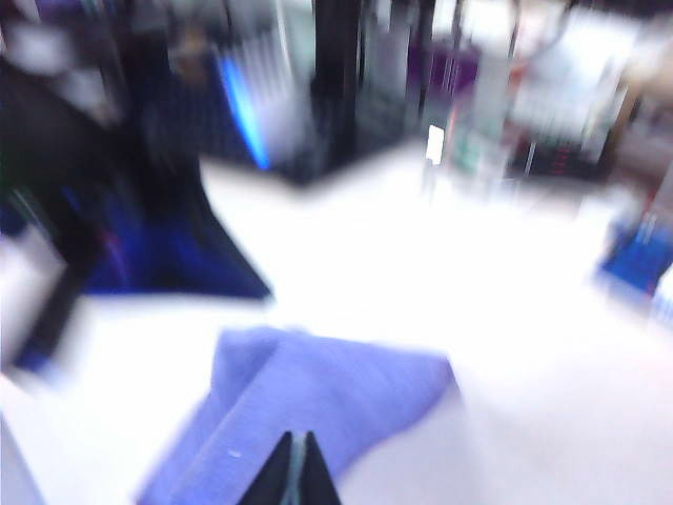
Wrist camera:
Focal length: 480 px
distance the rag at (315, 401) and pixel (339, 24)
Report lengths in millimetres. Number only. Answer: 466
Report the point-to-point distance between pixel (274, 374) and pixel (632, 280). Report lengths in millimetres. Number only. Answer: 343
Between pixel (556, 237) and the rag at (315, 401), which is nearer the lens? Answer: rag at (315, 401)
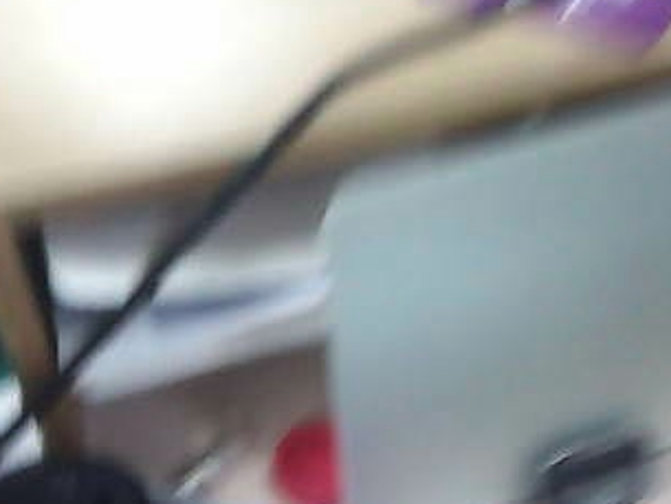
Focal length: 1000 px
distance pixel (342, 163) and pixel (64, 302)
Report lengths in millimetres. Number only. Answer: 93
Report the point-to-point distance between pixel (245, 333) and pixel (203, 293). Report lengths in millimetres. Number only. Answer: 20
